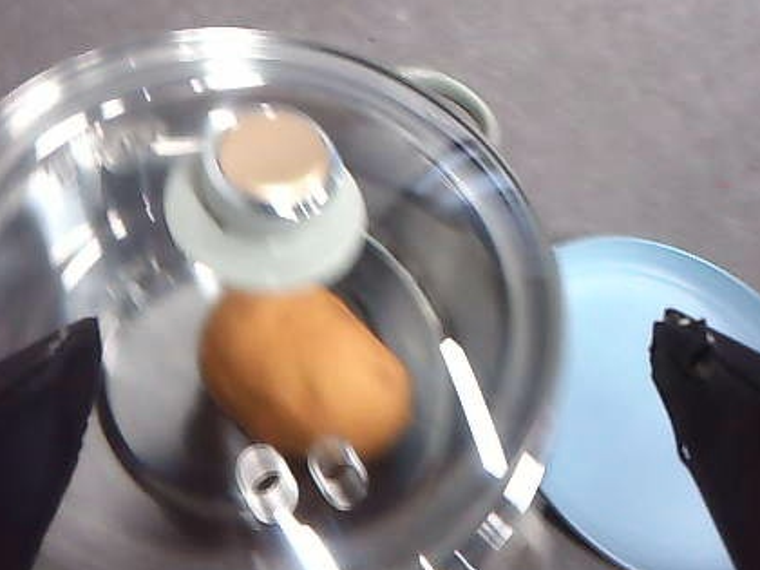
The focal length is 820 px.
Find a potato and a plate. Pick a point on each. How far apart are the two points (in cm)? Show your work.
Potato: pixel (292, 364), depth ≈ 32.7 cm
Plate: pixel (617, 482), depth ≈ 42.7 cm
Offset in the image plane ≈ 17.9 cm
Depth offset = 42.7 − 32.7 = 10.0 cm
Distance = √(offset in the image plane² + depth offset²) = √(17.9² + 10.0²) = 20.5 cm
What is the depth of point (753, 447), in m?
0.106
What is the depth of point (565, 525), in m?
0.411
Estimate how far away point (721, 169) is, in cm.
60.2
